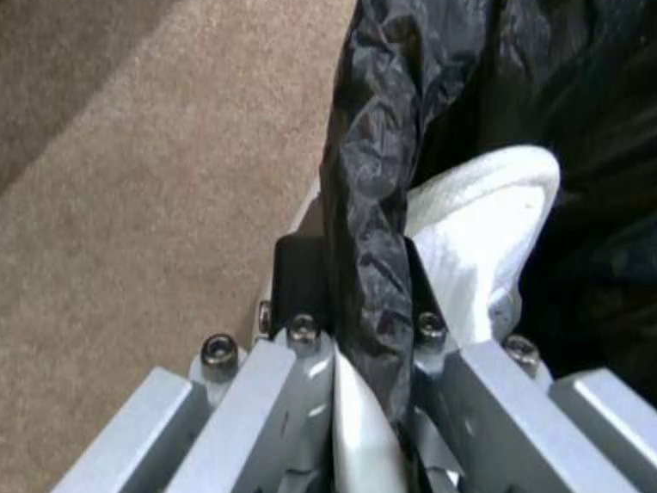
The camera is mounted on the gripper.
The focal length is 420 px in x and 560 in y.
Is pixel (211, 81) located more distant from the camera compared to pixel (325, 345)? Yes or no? Yes
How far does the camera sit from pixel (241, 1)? That's 48.0 centimeters.
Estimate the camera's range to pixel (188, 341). Pixel (188, 341) sits about 36.3 centimeters away.
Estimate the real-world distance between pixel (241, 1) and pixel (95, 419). Close to 36.5 centimeters.
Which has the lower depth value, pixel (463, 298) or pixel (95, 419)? I'd say pixel (463, 298).
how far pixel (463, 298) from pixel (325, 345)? Best guess: 6.3 centimeters.
